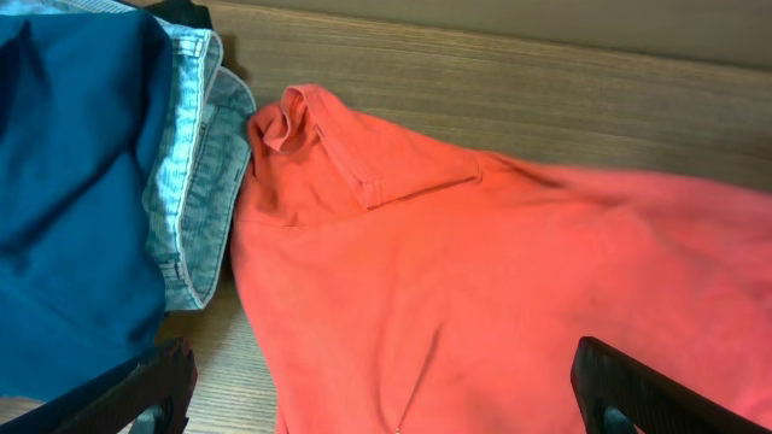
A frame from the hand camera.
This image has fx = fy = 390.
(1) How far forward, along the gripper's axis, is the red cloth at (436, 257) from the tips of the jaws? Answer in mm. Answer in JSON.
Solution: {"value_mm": 205}
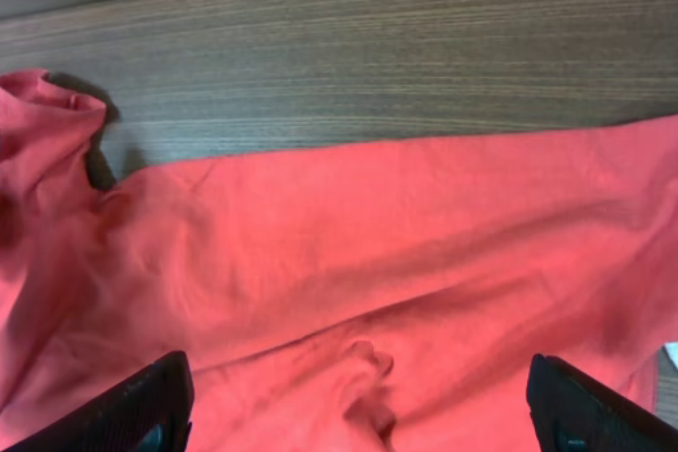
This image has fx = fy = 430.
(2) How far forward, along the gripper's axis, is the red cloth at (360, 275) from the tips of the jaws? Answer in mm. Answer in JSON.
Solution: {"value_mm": 152}
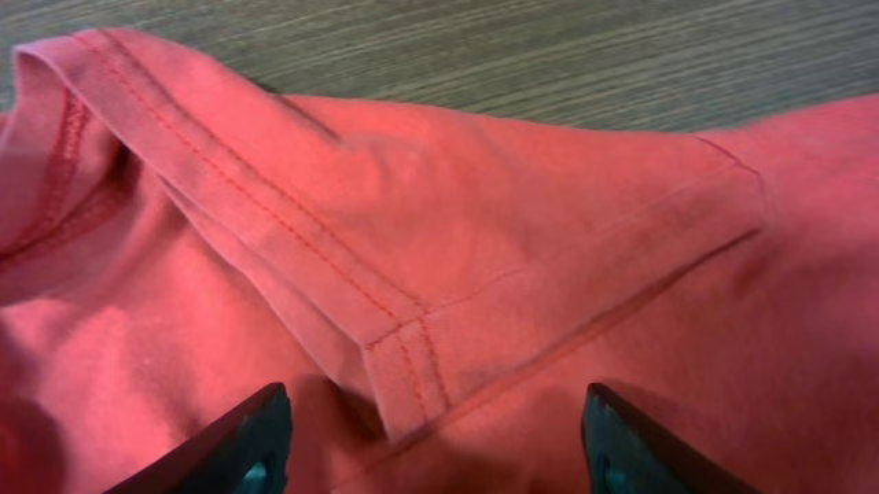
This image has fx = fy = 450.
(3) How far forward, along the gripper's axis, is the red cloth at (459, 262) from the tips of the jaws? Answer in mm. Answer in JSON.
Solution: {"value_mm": 24}
